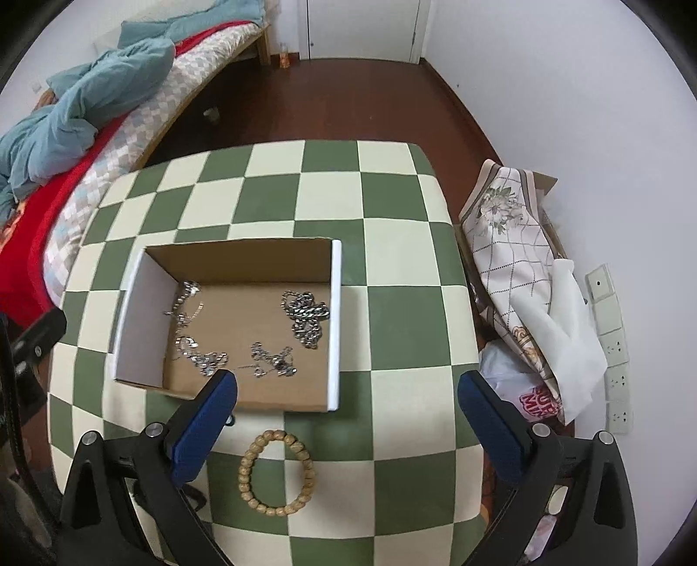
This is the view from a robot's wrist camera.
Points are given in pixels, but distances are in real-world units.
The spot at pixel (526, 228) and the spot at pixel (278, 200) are 62.2 centimeters apart.
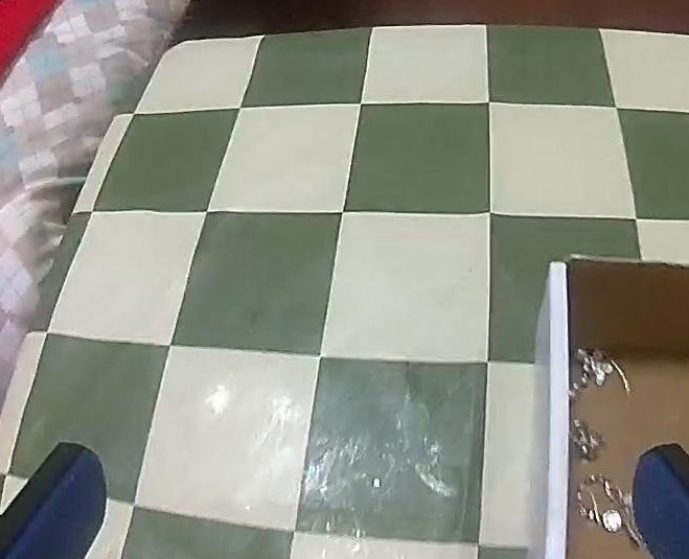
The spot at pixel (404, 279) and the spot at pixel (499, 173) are 8.0 centimeters apart.
